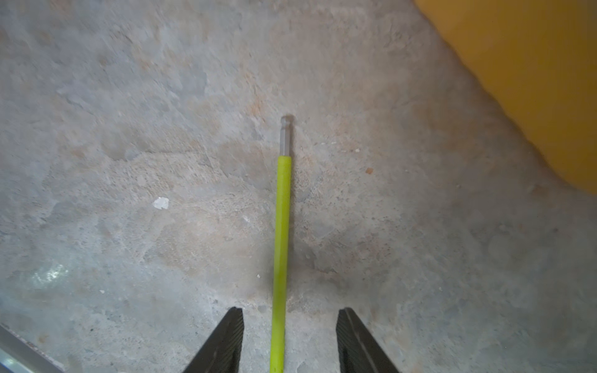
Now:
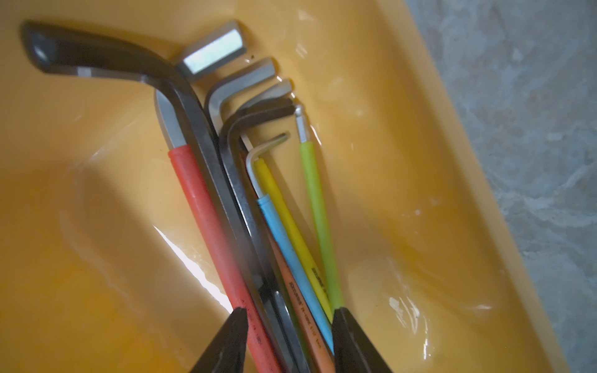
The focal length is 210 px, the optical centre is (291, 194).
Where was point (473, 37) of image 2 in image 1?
out of view
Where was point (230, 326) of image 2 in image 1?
on the gripper
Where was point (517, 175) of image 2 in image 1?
out of view
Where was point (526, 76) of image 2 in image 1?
out of view
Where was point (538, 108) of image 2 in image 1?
out of view
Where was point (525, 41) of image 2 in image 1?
out of view
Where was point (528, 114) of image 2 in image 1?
out of view
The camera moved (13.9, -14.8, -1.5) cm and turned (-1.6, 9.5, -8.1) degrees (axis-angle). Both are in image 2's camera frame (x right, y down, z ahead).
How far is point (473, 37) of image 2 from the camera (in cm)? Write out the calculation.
Match in image 1: out of view, so can't triangulate
Depth by eye ~ 11.9 cm
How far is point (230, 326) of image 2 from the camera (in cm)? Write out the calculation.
Match in image 1: it moves with the camera, so can't triangulate
Depth by eye ~ 7.6 cm
